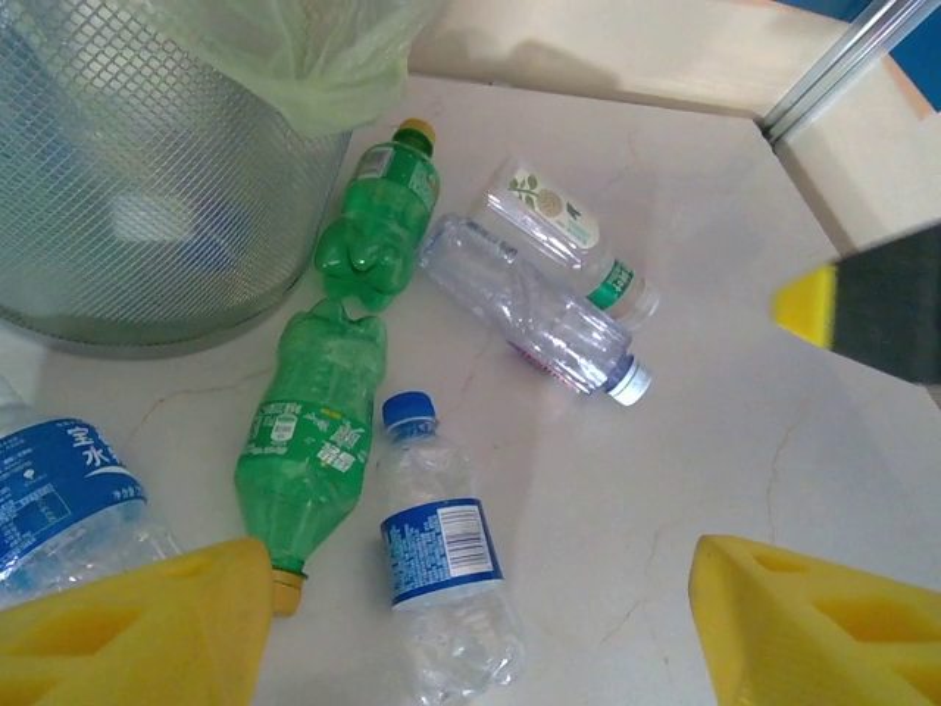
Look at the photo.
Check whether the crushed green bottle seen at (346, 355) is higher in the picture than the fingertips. yes
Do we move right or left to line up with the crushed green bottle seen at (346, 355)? left
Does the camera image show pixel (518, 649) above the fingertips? no
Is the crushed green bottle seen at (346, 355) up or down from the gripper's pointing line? down
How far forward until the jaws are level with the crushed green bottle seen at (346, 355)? roughly 0.210 m
